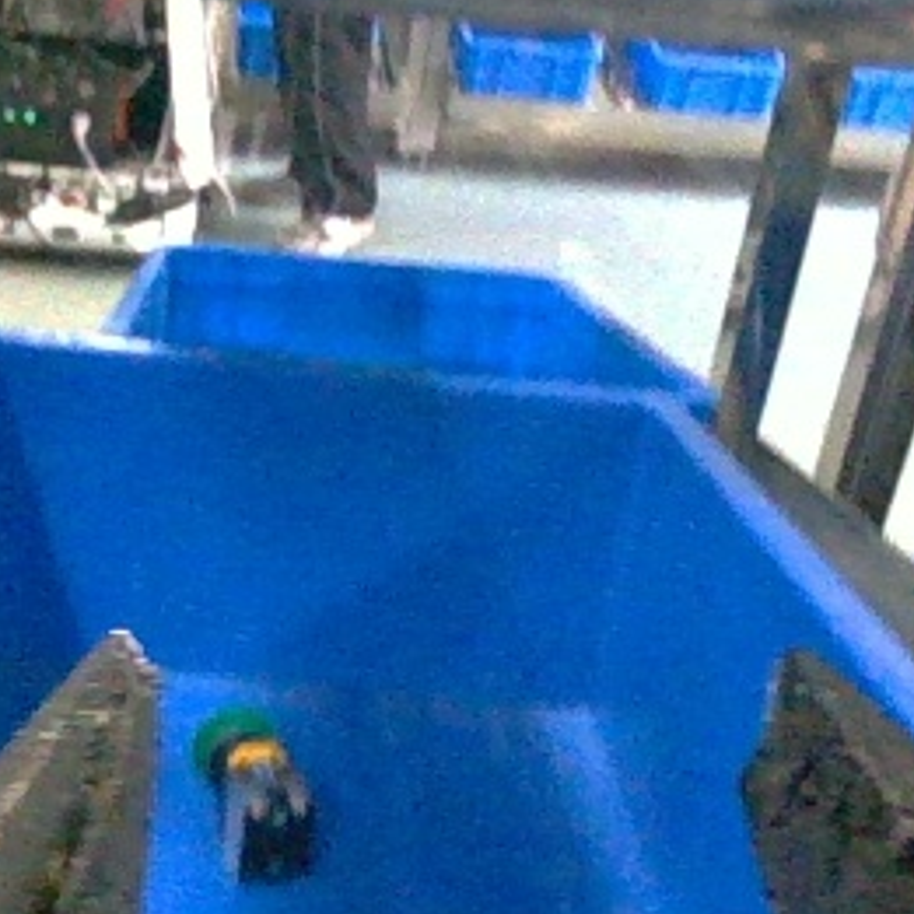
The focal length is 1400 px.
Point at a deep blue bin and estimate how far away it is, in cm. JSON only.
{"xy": [446, 320], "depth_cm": 114.4}
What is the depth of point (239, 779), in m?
0.558
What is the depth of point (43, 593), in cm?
70.5
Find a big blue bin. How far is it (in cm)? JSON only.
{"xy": [548, 719], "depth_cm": 70.9}
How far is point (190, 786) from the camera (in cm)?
61.8
